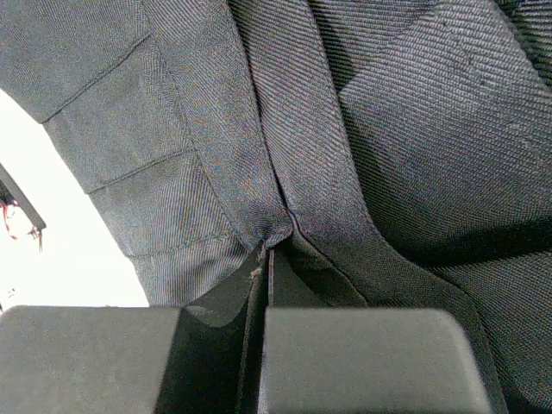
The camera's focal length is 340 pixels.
What's the spatial distance between the spot seen at 415,111 and the spot at 109,195? Report lengths in mm. 166 mm
The spot at 210,132 is how far from the camera? Report lengths in mm. 135 mm
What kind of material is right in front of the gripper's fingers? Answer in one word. Fabric
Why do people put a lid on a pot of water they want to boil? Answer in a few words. To heat it faster
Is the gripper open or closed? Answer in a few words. Closed or nearly closed
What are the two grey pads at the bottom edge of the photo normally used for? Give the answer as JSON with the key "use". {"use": "gripping objects"}
